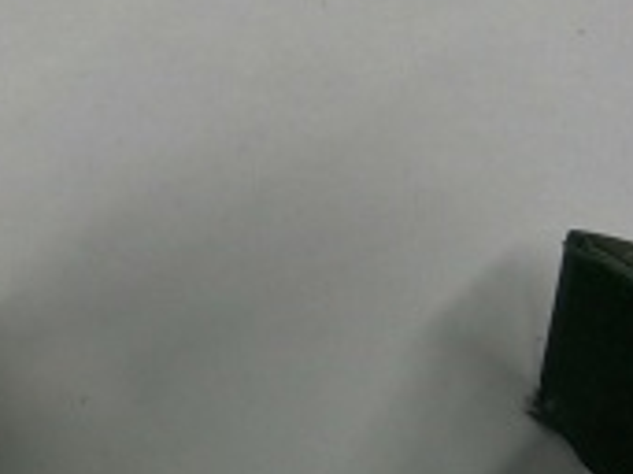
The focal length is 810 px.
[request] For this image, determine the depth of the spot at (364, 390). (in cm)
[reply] 11.1
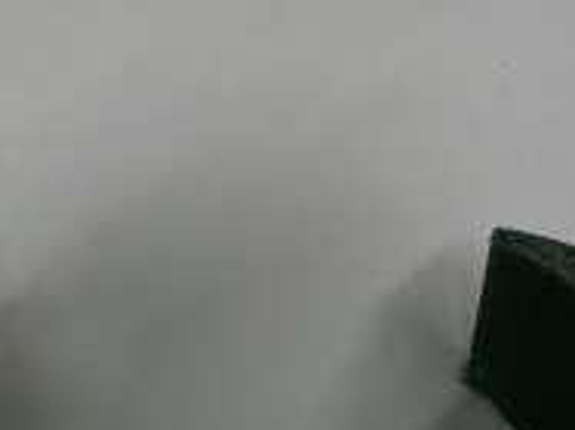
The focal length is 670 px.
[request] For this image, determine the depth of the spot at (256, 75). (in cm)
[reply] 13.5
